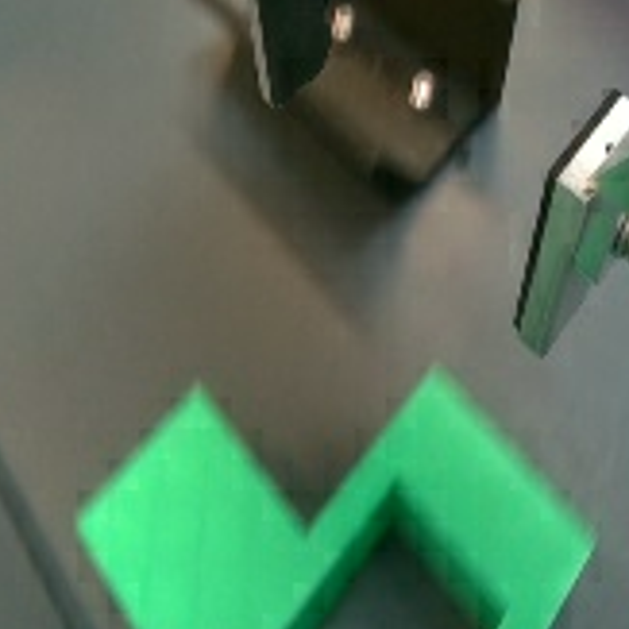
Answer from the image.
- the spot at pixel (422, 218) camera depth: 9.9 in
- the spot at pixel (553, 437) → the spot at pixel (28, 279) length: 8.3 in
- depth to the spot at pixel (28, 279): 10.0 in
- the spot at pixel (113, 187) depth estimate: 10.7 in
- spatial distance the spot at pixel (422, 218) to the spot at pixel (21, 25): 8.7 in
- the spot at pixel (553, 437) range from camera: 8.2 in
